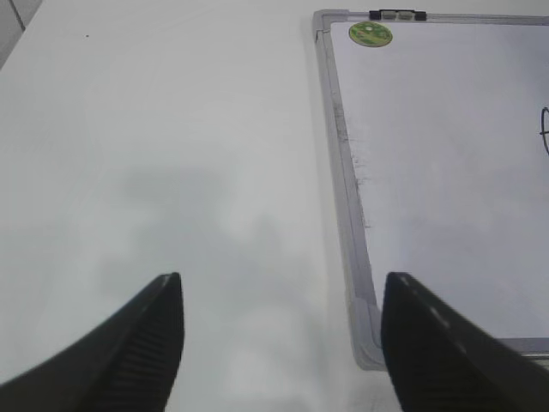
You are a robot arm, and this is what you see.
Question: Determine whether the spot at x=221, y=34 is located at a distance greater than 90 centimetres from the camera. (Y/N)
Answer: N

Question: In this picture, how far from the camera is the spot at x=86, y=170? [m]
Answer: 0.392 metres

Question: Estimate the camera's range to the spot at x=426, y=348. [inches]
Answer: 3.5 inches

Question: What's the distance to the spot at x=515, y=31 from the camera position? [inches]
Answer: 21.4 inches

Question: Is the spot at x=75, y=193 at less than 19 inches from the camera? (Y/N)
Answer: Y

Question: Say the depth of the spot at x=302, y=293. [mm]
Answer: 328 millimetres

